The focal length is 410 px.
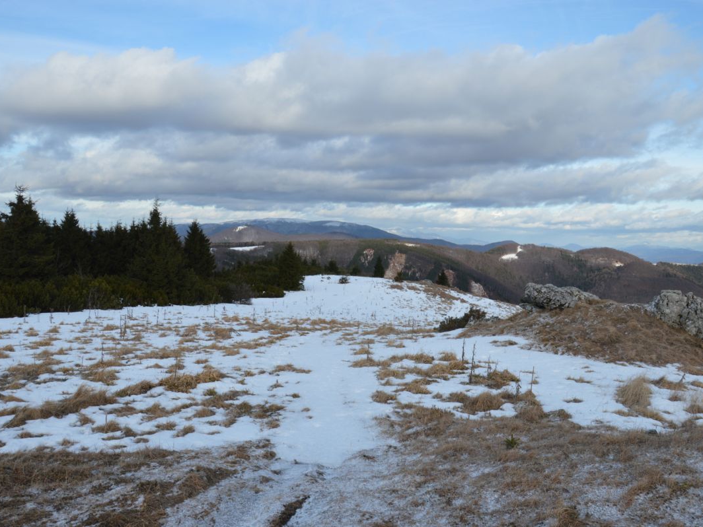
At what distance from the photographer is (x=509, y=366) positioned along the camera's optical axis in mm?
11815

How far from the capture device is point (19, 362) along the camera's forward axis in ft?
33.5

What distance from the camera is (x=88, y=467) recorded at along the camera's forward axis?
5359 mm

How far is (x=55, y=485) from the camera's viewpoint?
489 centimetres

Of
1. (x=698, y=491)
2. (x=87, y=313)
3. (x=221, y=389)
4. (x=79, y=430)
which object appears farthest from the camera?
(x=87, y=313)

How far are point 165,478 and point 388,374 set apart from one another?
6.97 m

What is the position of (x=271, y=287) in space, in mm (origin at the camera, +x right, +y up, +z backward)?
(-7257, -2214, -37623)

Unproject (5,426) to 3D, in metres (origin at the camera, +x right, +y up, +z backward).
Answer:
(-5.49, -2.59, -6.66)

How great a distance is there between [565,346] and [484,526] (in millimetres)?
11264

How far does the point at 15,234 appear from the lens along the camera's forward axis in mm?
24215

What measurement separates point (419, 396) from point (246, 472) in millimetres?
4735

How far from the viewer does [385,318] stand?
31443 millimetres

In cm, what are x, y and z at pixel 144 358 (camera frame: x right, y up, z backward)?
(-579, -268, -1167)

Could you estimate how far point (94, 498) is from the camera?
15.2ft

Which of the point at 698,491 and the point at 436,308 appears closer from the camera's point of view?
the point at 698,491

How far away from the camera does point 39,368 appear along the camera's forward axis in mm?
9721

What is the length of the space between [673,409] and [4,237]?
102 ft

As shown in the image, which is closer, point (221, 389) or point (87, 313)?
point (221, 389)

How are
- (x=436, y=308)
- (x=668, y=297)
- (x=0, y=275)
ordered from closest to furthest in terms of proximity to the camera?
(x=668, y=297) → (x=0, y=275) → (x=436, y=308)

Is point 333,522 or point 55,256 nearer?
point 333,522

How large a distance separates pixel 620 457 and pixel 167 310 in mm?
21717

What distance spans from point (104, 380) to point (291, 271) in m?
34.0

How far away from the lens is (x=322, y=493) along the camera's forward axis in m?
5.06
